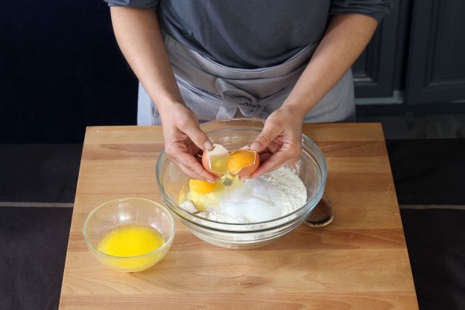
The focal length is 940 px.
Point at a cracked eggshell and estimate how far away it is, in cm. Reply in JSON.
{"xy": [212, 154], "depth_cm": 142.0}
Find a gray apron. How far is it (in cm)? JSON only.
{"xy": [244, 88], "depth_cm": 170.8}
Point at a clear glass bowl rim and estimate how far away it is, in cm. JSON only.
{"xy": [264, 222], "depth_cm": 131.6}
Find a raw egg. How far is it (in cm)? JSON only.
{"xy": [230, 161], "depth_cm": 142.8}
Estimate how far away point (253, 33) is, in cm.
161.8
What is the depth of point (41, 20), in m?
2.155
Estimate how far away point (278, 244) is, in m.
1.438
